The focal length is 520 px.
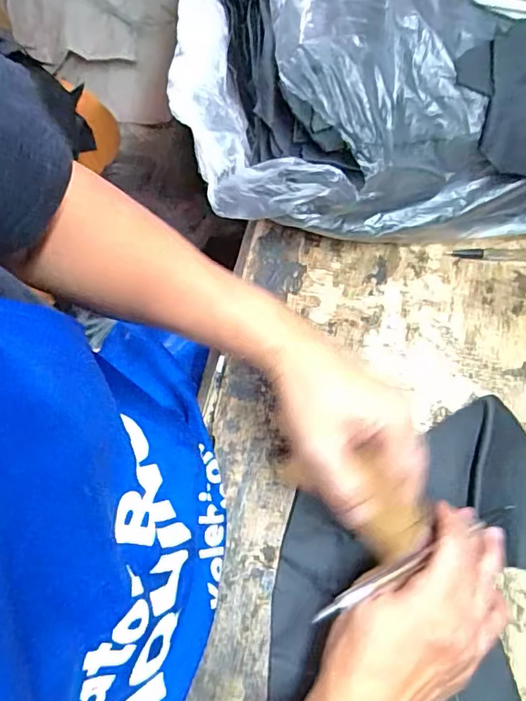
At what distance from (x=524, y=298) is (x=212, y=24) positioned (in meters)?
0.34

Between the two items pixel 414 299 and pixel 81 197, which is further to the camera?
pixel 414 299

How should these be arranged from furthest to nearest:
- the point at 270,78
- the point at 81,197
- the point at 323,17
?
the point at 270,78 → the point at 323,17 → the point at 81,197

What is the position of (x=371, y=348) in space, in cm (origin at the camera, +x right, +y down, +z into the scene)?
(8.3, -0.2, 39.2)

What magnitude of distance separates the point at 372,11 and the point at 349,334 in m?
0.22

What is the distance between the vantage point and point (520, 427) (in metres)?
0.36

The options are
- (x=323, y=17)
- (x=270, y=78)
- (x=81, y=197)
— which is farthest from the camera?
(x=270, y=78)

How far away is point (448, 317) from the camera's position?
39.9 centimetres

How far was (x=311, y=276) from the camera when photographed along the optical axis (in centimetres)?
41.0

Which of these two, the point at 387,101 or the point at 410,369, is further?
the point at 410,369

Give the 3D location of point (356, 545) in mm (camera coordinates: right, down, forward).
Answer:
(61, 128, 335)

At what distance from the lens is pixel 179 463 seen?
12.85 inches

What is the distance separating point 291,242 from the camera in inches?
16.50

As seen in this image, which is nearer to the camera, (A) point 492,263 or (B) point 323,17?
(B) point 323,17

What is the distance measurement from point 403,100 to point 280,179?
0.317 ft

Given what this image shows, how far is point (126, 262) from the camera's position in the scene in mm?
297

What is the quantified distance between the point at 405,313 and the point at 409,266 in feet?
0.14

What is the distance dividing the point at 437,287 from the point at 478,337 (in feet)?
0.16

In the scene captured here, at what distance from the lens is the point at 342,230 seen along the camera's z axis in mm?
392

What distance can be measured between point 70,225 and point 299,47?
0.630 feet

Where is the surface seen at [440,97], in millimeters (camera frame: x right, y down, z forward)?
(122, -173, 355)

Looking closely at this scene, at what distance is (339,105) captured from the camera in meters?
0.34

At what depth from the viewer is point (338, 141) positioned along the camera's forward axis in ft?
1.16
